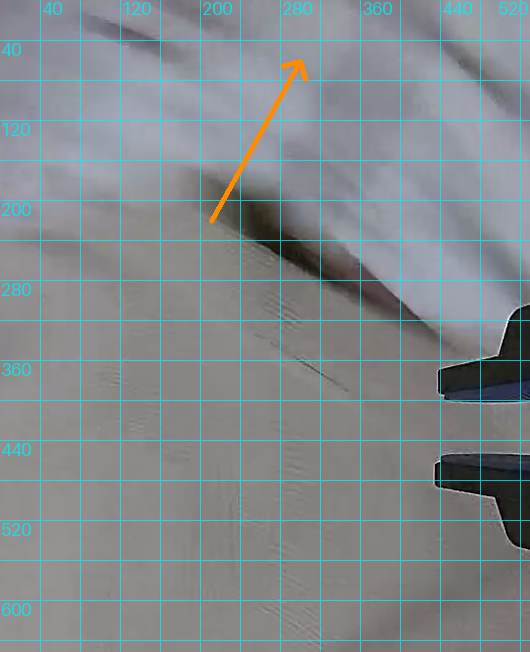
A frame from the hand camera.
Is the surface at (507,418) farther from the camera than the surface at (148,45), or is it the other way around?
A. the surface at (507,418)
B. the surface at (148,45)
B
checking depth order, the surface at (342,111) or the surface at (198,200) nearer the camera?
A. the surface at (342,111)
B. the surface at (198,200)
A
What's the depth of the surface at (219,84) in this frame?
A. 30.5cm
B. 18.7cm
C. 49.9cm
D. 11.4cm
A
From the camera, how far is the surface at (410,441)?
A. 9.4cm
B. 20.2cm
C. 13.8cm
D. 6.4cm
B
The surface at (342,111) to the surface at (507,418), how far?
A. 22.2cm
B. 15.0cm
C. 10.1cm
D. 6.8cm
B
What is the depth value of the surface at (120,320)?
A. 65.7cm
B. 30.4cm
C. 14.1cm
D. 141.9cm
B
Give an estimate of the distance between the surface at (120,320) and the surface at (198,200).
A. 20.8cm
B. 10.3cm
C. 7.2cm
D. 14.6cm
C
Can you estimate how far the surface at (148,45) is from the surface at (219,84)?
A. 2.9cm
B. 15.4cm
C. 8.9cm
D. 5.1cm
C
